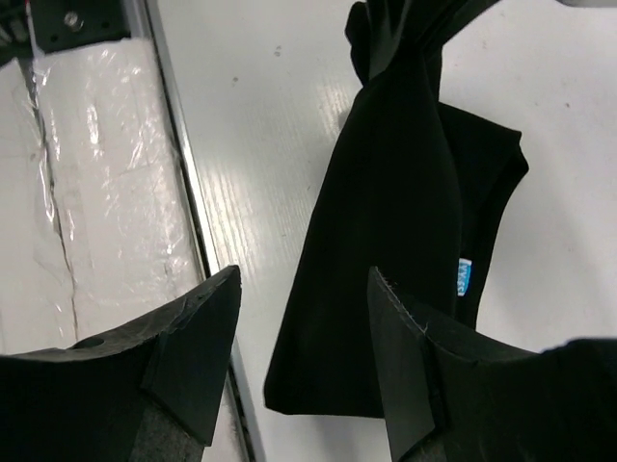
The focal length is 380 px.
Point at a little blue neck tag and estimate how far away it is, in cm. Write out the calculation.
Position in the image: (468, 273)
Edge pixels: (462, 296), (465, 258)
Apparent size = sqrt((465 - 462)**2 + (296 - 258)**2) = 38 px
Real size ~ 2.5 cm
Depth = focal length * real size / apparent size = 380 * 2.5 / 38 = 25.0 cm
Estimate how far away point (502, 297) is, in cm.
25.7
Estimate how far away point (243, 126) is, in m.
0.285
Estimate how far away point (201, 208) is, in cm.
27.4
